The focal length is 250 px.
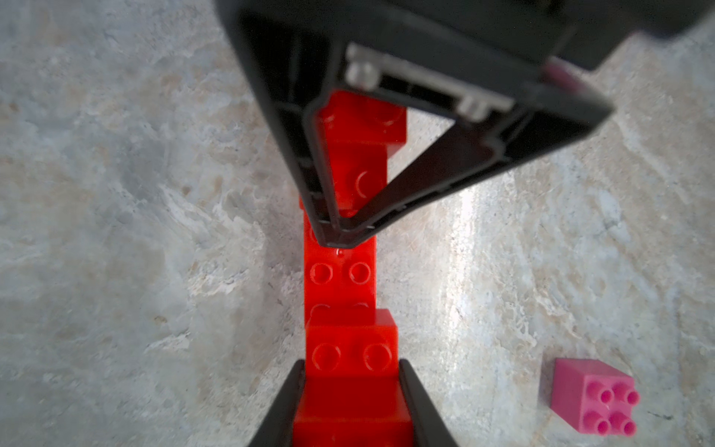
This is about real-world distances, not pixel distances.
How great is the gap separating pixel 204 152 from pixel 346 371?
130mm

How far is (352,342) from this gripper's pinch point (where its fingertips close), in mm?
19

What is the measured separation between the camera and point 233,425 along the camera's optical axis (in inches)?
5.73

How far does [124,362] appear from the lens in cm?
14.0

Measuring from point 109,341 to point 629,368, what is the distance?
1.048 ft

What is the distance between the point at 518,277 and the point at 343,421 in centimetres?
13.9

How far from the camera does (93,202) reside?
13.6cm

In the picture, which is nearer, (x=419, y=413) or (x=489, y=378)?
(x=419, y=413)

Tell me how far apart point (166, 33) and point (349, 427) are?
0.194 metres

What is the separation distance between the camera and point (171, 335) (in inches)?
5.56

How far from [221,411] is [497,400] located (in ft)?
0.551

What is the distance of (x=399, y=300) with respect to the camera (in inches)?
5.92

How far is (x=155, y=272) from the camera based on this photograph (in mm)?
140

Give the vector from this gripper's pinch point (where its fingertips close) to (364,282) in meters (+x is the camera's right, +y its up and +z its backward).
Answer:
(0.005, 0.029, -0.008)

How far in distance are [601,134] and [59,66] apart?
31.4 cm

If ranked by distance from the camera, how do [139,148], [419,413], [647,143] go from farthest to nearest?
[647,143]
[139,148]
[419,413]

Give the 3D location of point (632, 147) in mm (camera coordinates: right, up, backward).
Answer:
(177, 47, -158)

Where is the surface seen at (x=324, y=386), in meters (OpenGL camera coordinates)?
(-0.009, -0.046, -0.078)

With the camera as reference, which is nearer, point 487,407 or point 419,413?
point 419,413

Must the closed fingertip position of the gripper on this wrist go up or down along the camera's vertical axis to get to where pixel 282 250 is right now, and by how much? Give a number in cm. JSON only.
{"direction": "up", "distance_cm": 3.8}

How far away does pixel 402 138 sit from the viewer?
0.240ft

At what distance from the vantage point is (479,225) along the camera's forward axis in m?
0.152

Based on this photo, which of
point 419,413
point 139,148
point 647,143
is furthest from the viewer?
point 647,143

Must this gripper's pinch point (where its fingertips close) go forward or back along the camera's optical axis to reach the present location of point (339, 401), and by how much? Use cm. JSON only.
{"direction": "back", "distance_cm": 2.3}

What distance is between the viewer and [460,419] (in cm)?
15.6

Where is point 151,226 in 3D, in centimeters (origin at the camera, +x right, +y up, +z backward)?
(-11.2, 0.1, -13.9)

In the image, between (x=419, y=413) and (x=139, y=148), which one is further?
(x=139, y=148)
